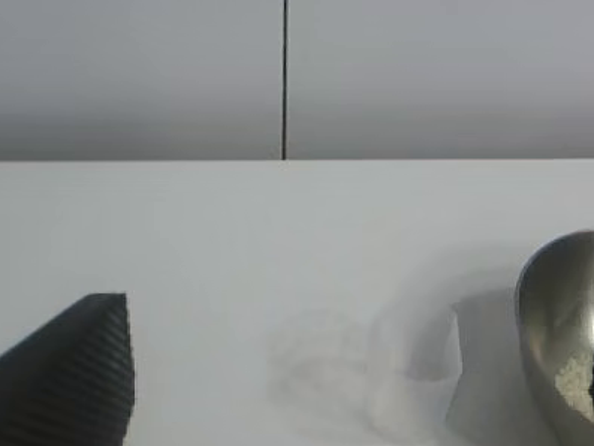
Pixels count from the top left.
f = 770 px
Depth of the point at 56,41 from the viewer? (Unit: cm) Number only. 74.0
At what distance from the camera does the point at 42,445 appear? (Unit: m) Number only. 0.099
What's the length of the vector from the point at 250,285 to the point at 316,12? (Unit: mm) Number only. 270
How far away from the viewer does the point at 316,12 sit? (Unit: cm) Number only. 72.1
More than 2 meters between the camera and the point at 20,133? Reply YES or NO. NO
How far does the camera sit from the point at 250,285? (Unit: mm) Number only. 628
